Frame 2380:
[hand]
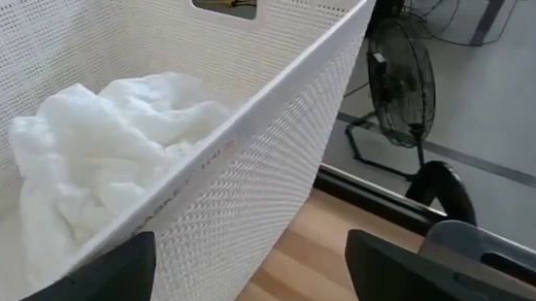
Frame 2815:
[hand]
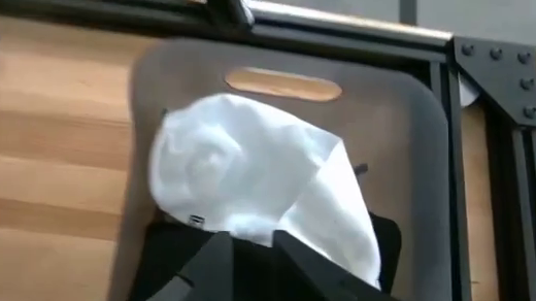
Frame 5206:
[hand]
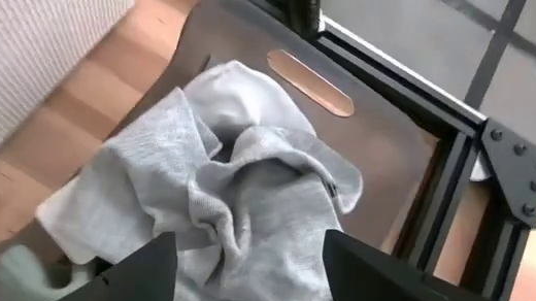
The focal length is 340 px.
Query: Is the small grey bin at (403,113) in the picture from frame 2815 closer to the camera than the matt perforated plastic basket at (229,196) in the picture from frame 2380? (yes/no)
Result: no
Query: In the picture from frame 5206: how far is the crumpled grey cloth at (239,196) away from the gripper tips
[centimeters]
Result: around 5.3cm
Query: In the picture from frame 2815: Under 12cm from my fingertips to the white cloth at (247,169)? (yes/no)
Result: yes
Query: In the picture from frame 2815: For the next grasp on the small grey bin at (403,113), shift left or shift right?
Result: right
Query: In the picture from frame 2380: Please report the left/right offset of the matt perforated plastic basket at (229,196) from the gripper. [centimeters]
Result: left: 0.9cm
